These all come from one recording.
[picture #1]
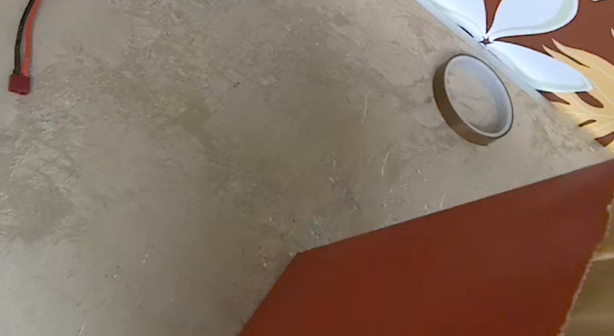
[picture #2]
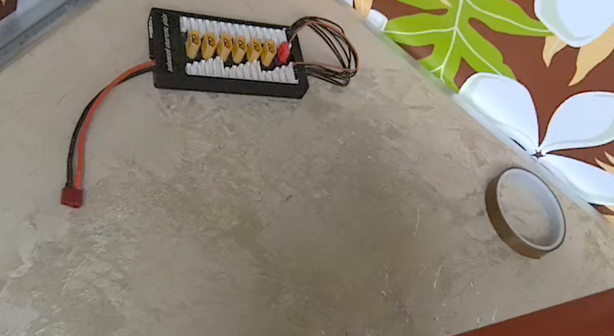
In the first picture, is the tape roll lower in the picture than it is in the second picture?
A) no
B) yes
A
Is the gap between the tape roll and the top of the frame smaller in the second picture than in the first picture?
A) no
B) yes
A
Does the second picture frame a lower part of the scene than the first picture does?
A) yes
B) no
B
